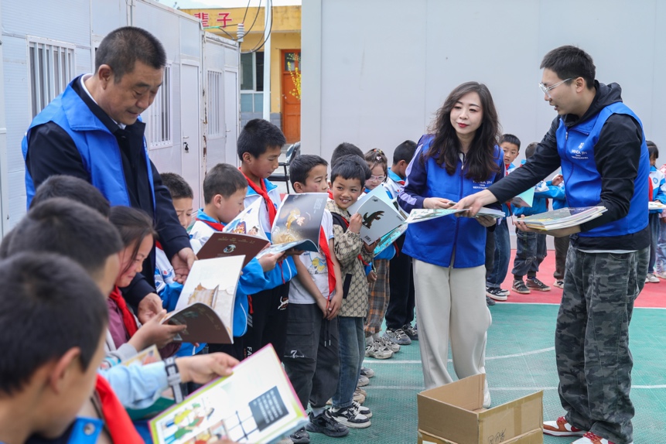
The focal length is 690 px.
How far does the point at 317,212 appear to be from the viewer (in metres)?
3.05

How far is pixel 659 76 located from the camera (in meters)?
9.30

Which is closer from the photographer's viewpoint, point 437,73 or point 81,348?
point 81,348

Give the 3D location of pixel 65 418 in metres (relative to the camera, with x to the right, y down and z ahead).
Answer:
(-0.46, 0.34, 1.20)

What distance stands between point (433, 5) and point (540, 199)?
3.69m

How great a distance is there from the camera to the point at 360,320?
153 inches

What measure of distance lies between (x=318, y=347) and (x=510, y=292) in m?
4.21

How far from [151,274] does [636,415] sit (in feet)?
9.66

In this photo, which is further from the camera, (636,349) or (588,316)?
(636,349)

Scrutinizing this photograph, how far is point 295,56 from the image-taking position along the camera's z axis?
2609 cm

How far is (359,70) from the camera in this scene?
966 cm

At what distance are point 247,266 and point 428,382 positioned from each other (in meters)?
1.55

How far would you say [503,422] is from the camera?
9.66 feet

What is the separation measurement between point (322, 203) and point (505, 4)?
7277 mm

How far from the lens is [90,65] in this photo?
21.5 feet

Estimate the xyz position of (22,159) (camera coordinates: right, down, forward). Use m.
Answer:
(-2.32, -0.46, 5.18)

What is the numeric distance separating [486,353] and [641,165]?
2.27 meters

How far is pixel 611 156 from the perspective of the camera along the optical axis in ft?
10.5

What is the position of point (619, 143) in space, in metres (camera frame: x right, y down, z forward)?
(1.32, -0.36, 3.19)

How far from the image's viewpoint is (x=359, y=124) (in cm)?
975

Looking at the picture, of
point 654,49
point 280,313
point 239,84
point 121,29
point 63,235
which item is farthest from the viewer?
point 239,84

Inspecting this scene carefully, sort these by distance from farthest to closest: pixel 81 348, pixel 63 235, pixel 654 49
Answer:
pixel 654 49 → pixel 63 235 → pixel 81 348

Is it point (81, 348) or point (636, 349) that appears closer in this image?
point (81, 348)
